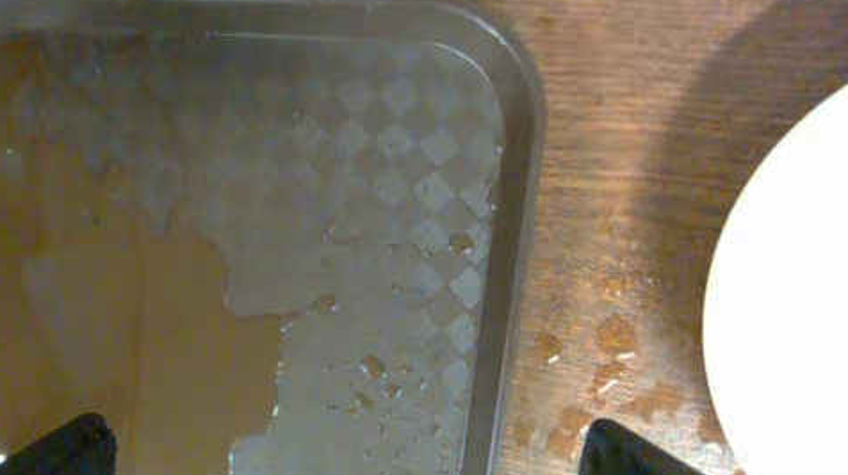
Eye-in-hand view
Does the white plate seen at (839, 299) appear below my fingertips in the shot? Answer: no
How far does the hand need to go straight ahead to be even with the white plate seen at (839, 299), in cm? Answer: 9.3 cm
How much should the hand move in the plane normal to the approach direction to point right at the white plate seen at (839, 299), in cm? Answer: 16.4 cm to the right / 2.7 cm down
